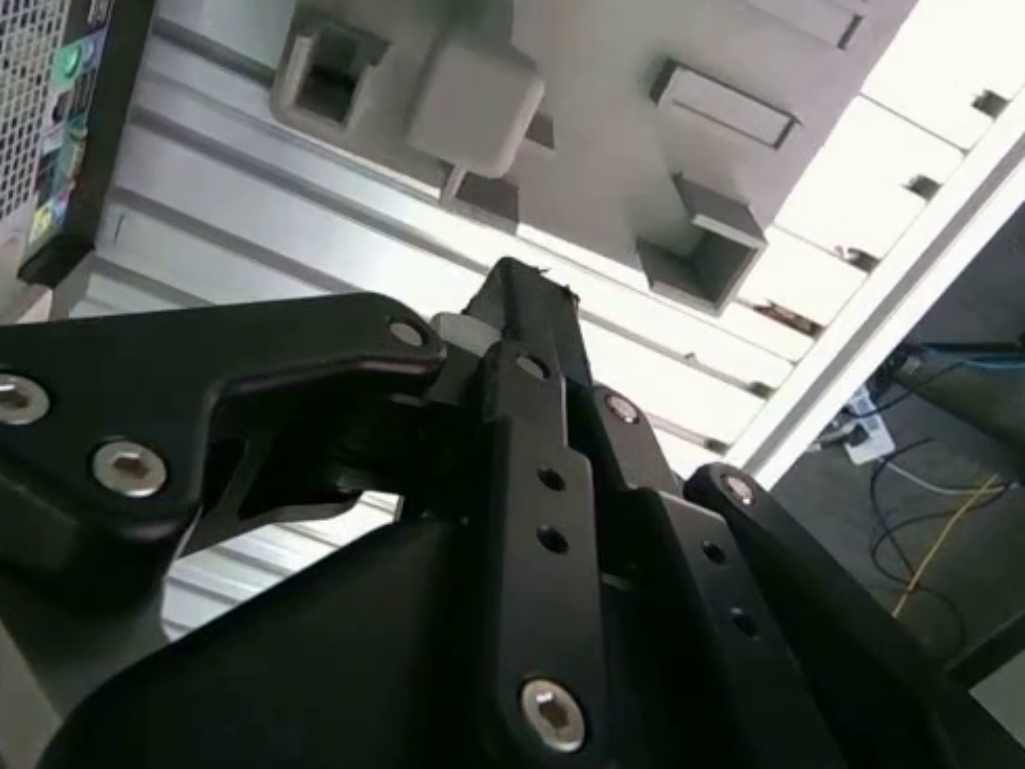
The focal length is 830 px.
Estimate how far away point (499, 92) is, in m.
0.198
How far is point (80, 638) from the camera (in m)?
0.070
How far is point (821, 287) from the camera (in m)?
0.382
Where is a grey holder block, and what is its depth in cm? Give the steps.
Position in the image: (704, 278)
Edge pixels: (672, 300), (728, 197)
Span in pixels = sqrt((728 - 672)^2 + (300 - 197)^2) = 117 px
True span ≈ 4.9 cm
Distance = focal length * true span / span in pixels = 830 * 4.9 / 117 = 34.8 cm
